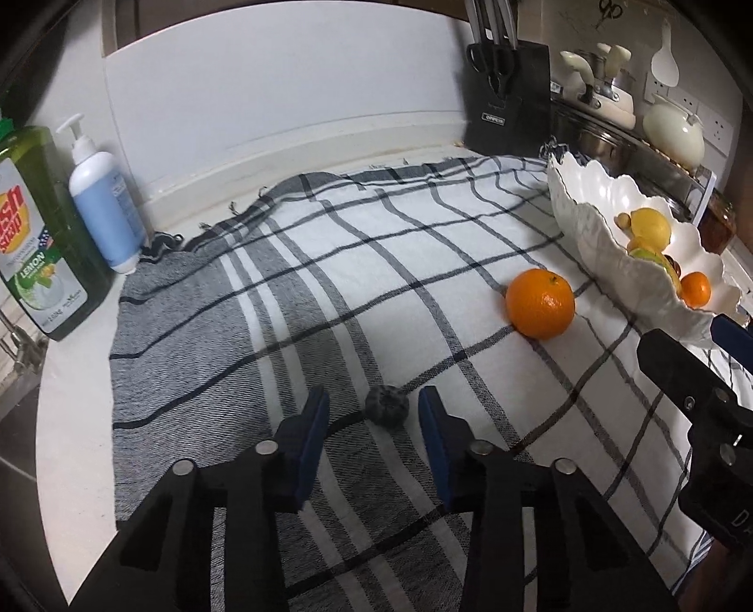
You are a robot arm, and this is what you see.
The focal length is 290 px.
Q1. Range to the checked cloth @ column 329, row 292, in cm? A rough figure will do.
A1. About 20 cm.

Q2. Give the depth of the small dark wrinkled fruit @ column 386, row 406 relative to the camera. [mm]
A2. About 132 mm.

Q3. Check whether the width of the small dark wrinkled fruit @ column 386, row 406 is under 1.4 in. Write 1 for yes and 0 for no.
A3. 1

